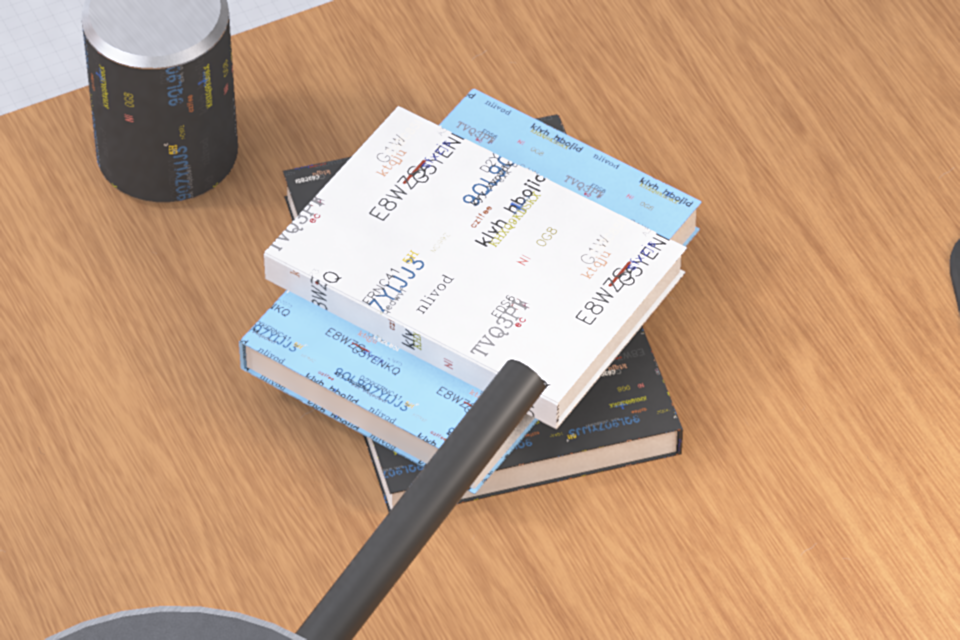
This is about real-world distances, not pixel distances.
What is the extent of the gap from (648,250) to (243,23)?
1220mm

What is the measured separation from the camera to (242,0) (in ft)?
10.530

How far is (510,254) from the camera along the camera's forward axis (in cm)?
201.8

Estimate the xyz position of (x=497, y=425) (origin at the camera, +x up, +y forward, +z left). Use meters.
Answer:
(-0.048, 1.854, -0.008)

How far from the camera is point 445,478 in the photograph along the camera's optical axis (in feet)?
6.040

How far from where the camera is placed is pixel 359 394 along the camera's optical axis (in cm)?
198.7

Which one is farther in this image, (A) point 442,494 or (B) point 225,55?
(B) point 225,55

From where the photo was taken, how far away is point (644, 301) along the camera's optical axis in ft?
6.590

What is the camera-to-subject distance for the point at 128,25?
2.051 metres

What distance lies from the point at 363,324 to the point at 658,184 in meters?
0.175

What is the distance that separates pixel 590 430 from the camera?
2.000m

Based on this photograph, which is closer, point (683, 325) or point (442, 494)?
point (442, 494)

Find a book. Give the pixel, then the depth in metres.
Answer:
(474,262), 2.015 metres

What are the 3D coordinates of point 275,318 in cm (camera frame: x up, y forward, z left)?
(0.1, 201.7, 10.0)

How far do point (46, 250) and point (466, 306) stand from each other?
24.1cm

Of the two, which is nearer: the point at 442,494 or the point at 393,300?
the point at 442,494

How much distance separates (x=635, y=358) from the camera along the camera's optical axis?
2.029 m

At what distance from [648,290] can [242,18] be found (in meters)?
1.243
